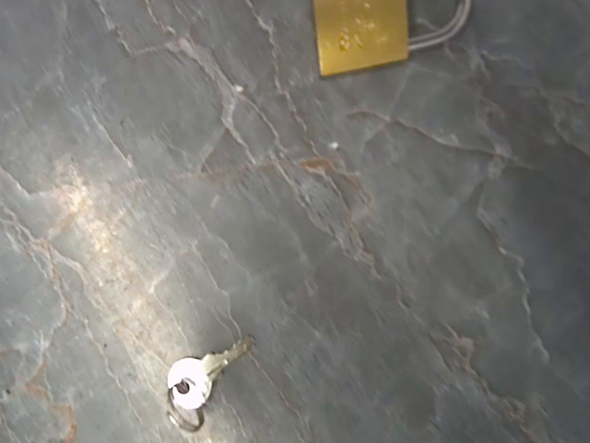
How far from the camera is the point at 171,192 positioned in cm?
14.3

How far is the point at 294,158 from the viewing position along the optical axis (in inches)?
5.67

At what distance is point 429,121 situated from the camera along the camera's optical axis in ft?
0.47

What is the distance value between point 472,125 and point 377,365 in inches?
2.88

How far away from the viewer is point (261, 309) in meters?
0.14

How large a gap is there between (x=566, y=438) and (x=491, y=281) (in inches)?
1.99

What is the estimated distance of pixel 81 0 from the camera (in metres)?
0.14

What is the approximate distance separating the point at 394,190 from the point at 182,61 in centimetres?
7.6

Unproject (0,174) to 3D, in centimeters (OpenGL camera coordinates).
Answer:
(-10.2, 1.6, -14.2)

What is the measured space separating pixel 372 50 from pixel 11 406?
0.534ft

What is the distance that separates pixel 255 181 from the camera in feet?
0.47

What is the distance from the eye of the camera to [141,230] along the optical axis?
0.470 feet

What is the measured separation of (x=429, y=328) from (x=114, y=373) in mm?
105

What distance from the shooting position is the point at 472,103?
0.476 feet

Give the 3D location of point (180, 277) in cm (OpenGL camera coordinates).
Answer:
(-3.9, -1.8, -14.4)

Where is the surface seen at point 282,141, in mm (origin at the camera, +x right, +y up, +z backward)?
(-5, 23, -144)

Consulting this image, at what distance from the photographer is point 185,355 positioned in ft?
0.47

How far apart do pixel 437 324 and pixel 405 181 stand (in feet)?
0.14
